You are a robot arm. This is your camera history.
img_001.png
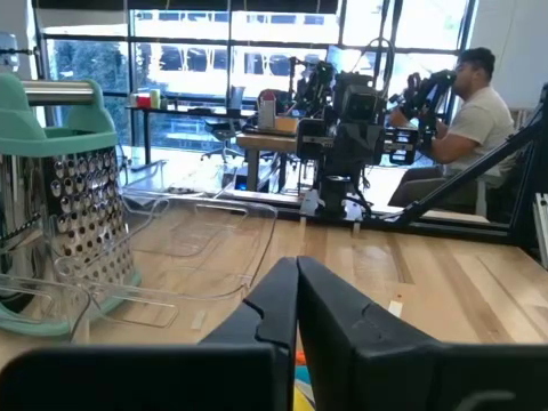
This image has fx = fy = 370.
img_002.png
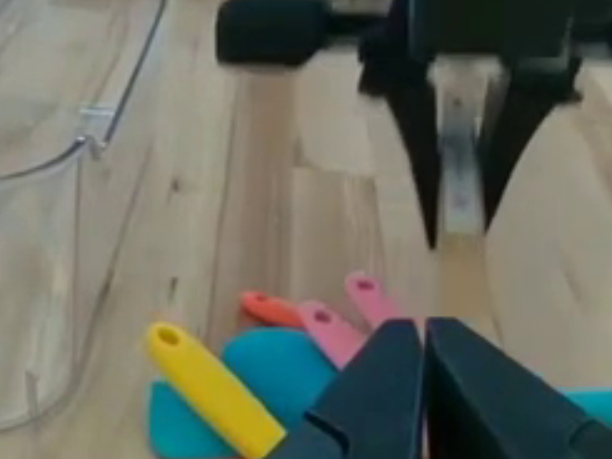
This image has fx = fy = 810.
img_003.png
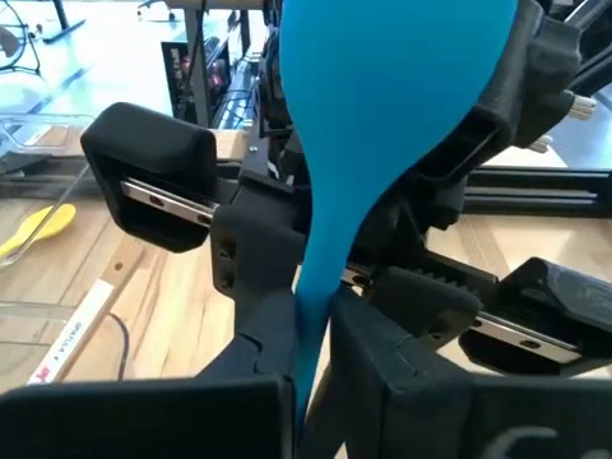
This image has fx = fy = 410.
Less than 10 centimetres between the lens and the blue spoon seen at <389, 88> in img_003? Yep
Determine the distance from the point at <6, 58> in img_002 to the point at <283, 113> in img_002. Approx. 17.3 centimetres
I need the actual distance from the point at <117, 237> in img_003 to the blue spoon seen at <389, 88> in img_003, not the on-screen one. Approx. 40.7 centimetres
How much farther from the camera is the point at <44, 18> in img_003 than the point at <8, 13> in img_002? 276.6 centimetres
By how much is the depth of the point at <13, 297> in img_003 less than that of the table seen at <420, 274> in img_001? 21.7 centimetres
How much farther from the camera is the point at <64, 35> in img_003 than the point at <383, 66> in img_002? 307.0 centimetres
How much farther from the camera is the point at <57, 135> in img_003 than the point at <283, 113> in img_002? 8.1 centimetres
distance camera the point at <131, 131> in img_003 Approx. 12.7 centimetres
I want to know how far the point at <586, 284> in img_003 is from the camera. Approx. 12.8 centimetres
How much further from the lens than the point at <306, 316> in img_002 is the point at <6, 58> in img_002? Approx. 19.9 centimetres
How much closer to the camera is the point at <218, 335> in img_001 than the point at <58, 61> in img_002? 44.3 centimetres
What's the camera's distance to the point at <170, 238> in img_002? Approx. 37.2 centimetres
